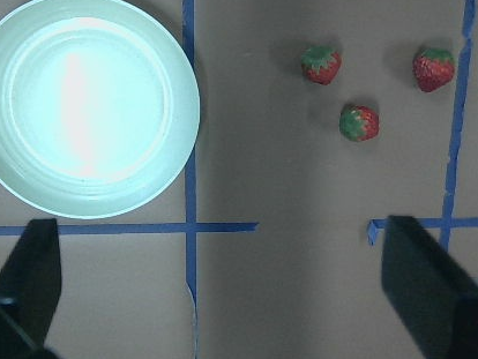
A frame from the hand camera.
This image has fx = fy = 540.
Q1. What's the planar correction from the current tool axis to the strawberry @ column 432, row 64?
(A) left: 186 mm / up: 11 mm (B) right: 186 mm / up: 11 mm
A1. (B) right: 186 mm / up: 11 mm

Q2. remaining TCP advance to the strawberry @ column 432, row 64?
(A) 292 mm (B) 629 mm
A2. (A) 292 mm

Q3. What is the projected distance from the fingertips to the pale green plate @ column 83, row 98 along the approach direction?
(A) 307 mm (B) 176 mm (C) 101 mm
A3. (A) 307 mm

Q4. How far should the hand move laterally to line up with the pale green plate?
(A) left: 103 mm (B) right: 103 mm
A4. (A) left: 103 mm

